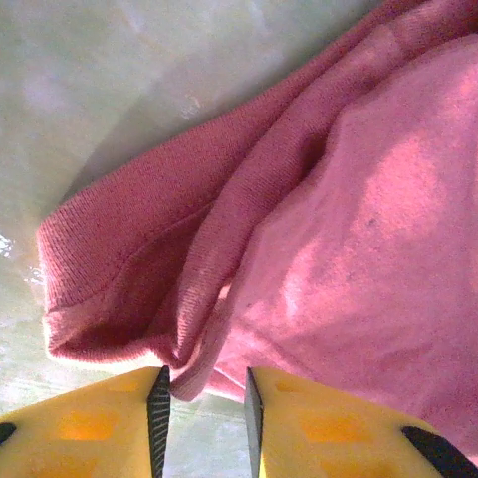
In gripper coordinates, how is the pink cloth at column 325, row 234 offset from the fingertips in inches? 1.4in to the right, 0.6in up, 1.4in forward
